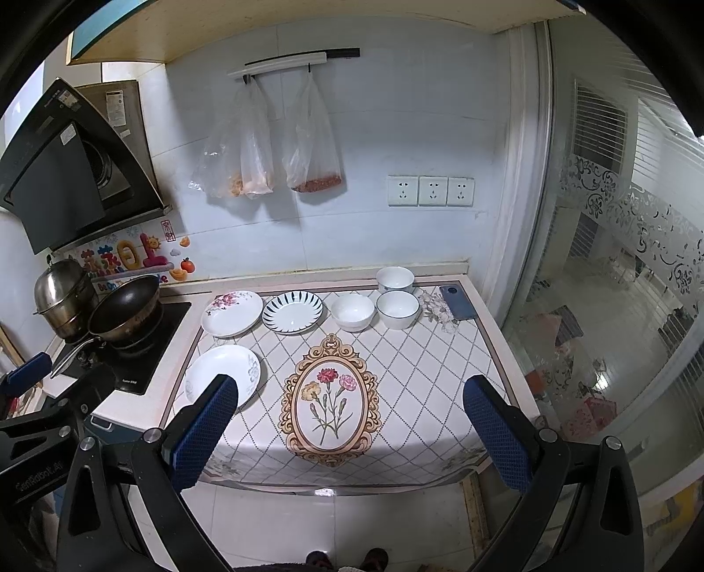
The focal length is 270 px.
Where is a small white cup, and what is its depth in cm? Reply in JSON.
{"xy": [392, 276], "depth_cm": 82.9}
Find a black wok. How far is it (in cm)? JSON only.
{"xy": [128, 306], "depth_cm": 74.8}
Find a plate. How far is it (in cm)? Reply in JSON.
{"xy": [291, 312], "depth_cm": 80.6}
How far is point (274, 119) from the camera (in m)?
0.574
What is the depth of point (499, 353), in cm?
62.5
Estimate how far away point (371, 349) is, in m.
0.677
